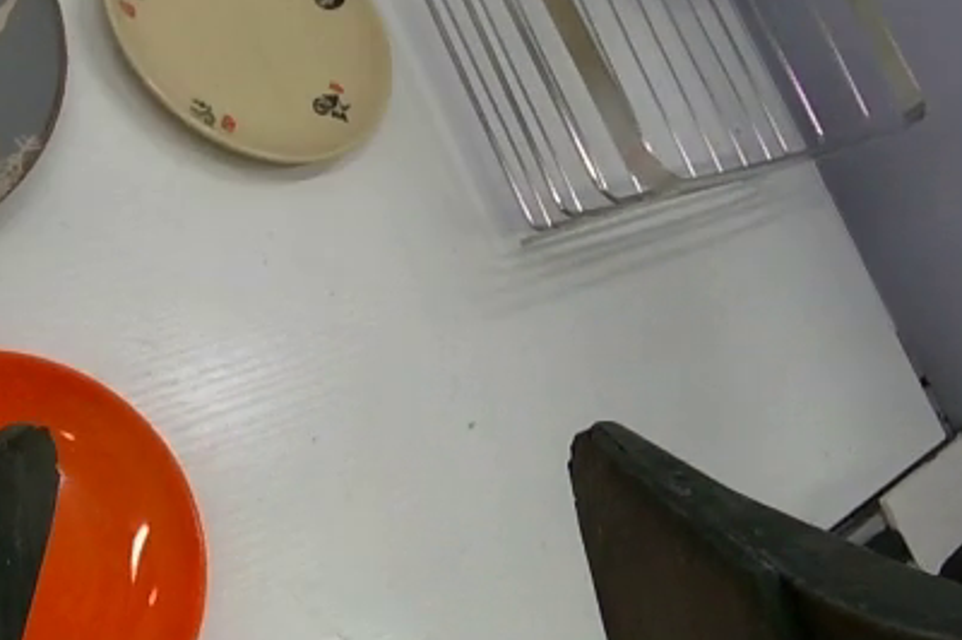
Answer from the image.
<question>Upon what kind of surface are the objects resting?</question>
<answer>A white tabletop</answer>
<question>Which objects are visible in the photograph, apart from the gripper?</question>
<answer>Three plates or dishes and a metal wire rack</answer>
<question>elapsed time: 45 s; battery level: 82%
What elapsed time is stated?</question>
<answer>45 s</answer>
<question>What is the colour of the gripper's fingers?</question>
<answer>Black or dark grey</answer>
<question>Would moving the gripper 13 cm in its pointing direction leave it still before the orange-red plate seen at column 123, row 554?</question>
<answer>no</answer>
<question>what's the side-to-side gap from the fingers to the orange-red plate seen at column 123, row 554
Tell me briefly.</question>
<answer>7.6 cm left or so.</answer>
